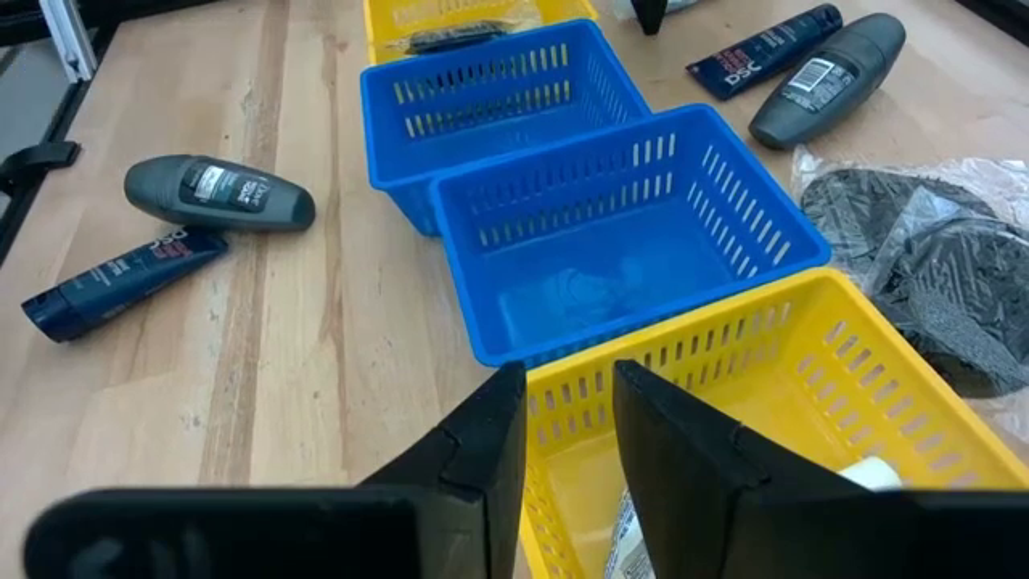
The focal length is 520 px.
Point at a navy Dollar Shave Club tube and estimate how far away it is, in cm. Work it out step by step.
Pixel: (73, 307)
Endpoints: (115, 257), (137, 301)
Size in pixels = √((137 - 115)² + (301 - 257)²) = 49 px
Actual size ≈ 2.9 cm
Depth = focal length × actual size / size in pixels = 520 × 2.9 / 49 = 30.8 cm
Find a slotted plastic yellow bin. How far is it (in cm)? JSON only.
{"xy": [788, 354], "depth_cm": 23.2}
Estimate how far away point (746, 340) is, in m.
0.219
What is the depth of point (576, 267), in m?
0.289
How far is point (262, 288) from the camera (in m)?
0.309
